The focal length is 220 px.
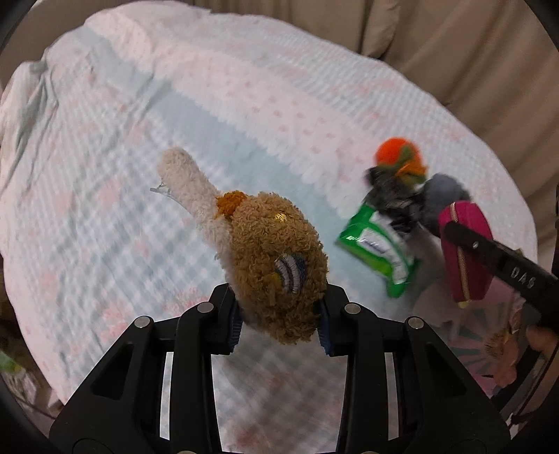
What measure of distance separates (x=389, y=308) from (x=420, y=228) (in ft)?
0.424

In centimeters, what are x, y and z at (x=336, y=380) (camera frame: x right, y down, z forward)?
(6.1, 17.2, 17.3)

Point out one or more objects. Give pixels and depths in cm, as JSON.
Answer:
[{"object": "checked bedspread", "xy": [104, 174], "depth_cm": 22.5}, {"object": "brown plush toy", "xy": [275, 258], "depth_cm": 7.6}, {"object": "green packet", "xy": [380, 251], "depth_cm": 21.2}]

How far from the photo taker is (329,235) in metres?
0.244

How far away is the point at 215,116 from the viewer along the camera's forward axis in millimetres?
297

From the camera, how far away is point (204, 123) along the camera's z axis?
0.288 meters

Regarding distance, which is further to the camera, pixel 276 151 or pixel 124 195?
pixel 276 151

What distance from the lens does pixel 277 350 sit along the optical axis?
18.1cm

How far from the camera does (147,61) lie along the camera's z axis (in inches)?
14.23

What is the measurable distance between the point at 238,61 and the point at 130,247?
42.8 centimetres

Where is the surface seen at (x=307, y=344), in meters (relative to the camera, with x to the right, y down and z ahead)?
(0.029, 0.129, 0.188)

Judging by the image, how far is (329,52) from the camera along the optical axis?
0.475 meters

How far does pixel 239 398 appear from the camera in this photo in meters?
0.152

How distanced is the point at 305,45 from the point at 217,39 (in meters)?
0.255

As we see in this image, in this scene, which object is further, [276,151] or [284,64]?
[284,64]

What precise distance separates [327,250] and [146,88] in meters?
0.434

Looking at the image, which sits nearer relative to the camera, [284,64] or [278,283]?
[278,283]

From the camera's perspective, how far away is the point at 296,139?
30.0 cm
